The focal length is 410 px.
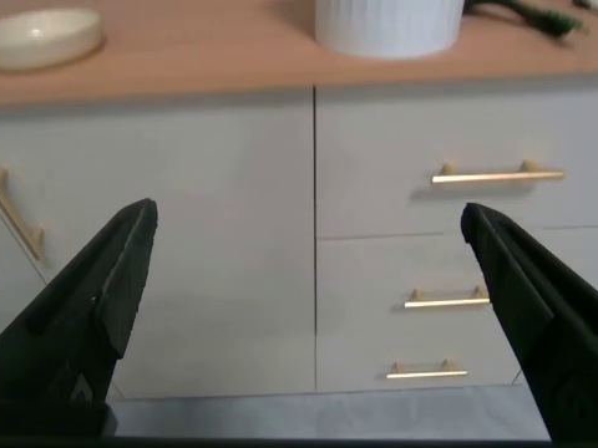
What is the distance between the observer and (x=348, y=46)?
1.256 ft

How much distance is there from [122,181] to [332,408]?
0.674 metres

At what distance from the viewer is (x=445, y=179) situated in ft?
1.507

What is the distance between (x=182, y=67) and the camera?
1.229 ft

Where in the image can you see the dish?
(33,36)

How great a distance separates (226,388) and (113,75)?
27.07 inches

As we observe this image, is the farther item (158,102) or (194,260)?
(194,260)

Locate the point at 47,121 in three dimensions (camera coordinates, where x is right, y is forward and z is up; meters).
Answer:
(-0.256, 0.397, 0.105)

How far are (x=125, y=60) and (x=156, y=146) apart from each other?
89 mm

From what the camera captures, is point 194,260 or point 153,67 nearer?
point 153,67

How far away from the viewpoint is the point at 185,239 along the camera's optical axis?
1.730ft

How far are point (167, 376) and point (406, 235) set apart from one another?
561mm

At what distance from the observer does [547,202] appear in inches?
20.43

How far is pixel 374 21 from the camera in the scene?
1.178ft

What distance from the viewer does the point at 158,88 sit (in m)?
0.365

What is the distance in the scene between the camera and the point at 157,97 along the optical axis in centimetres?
38.7

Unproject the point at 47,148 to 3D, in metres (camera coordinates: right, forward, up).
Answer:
(-0.271, 0.420, 0.081)

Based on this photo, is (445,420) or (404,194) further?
(445,420)
